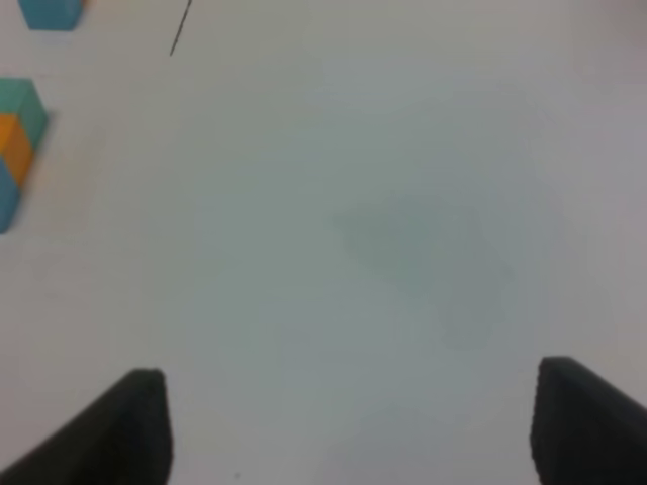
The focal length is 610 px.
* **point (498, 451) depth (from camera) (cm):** 36.3
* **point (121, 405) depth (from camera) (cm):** 10.0
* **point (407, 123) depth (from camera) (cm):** 53.5
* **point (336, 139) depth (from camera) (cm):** 51.9
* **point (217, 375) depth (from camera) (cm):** 38.4
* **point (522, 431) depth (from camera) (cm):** 37.1
